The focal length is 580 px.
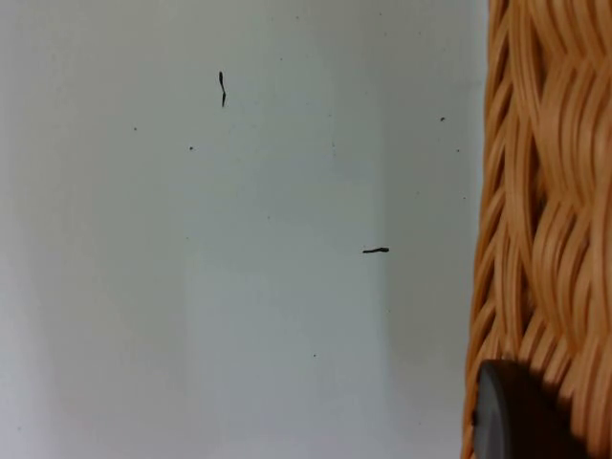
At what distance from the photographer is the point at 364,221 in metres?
0.269

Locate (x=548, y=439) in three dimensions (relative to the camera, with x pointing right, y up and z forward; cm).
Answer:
(4.4, -3.7, 10.9)

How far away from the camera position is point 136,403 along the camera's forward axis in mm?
237

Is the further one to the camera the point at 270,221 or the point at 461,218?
the point at 461,218

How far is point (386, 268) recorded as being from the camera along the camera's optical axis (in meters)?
0.278

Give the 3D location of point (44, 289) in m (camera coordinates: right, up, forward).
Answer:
(-0.097, -0.018, 0.217)

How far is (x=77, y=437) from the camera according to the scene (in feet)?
0.749

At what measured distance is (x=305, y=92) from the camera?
9.86 inches

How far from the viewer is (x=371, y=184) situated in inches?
10.60

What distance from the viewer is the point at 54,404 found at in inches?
8.79

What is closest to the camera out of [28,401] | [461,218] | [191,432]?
[28,401]

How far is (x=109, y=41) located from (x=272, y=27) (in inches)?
2.53

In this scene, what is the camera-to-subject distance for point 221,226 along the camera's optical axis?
244mm

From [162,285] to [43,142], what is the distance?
6.9 cm

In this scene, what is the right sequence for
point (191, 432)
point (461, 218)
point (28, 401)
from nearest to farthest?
point (28, 401) → point (191, 432) → point (461, 218)

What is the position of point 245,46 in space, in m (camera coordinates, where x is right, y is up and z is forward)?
(-0.026, 0.079, 0.239)

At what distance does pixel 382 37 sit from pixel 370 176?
6.1 cm

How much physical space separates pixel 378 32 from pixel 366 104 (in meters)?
0.031

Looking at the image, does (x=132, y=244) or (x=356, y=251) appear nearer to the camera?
(x=132, y=244)

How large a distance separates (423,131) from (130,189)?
0.137 meters

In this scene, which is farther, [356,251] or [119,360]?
[356,251]

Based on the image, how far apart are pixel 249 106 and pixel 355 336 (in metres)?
0.116

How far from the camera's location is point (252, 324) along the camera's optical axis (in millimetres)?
255
